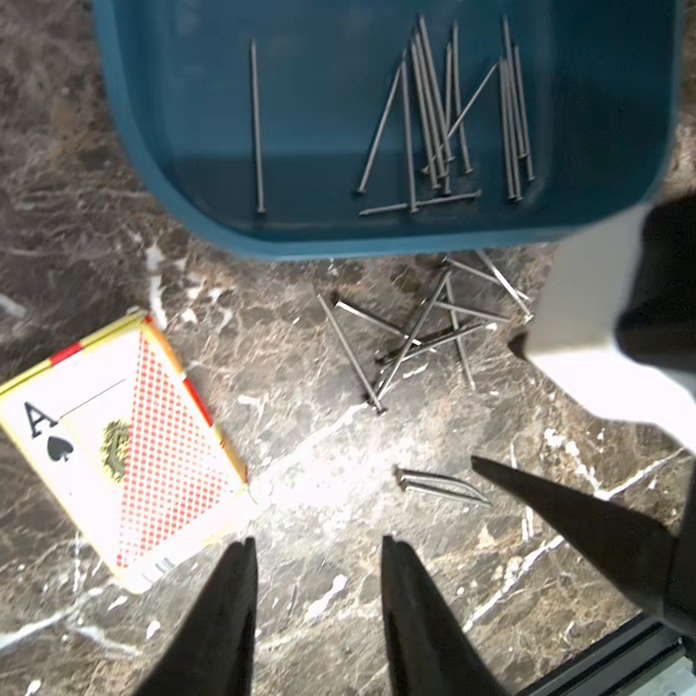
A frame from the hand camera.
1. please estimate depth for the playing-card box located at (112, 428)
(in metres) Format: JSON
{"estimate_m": 0.165}
